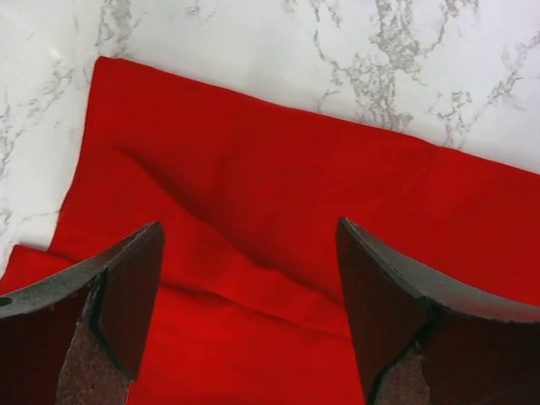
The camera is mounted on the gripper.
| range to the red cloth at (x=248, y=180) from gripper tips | 7.1 cm. |
